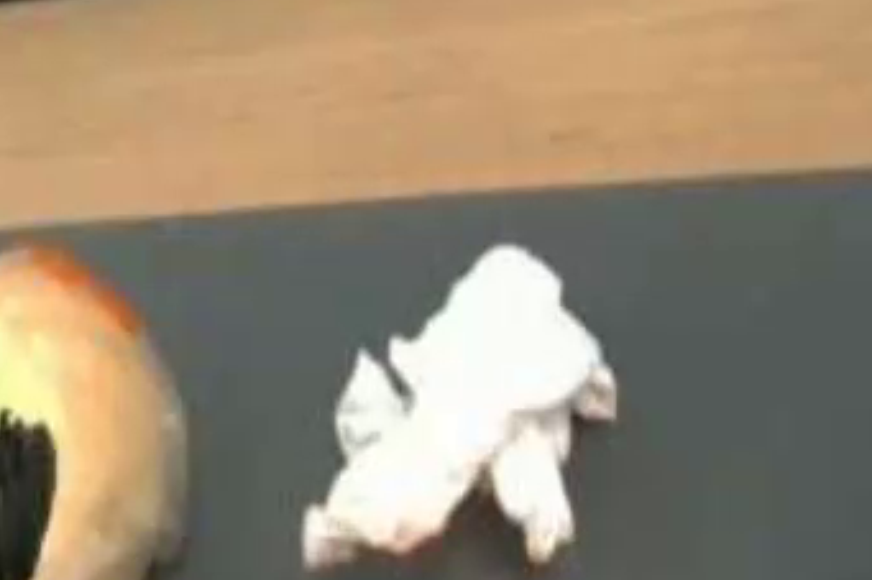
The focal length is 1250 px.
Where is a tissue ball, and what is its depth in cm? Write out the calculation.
Position in the image: (464, 407)
Edges: (439, 536), (522, 249)
Size in the image = √((522 − 439)² + (536 − 249)²) = 299 px
Real size ≈ 6.1 cm
Distance = focal length × real size ÷ size in the image = 1250 × 6.1 ÷ 299 = 25.5 cm
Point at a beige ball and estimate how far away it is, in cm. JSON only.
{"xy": [93, 430], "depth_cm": 25.6}
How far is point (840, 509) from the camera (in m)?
0.266
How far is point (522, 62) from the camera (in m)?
0.410
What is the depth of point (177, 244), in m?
0.370
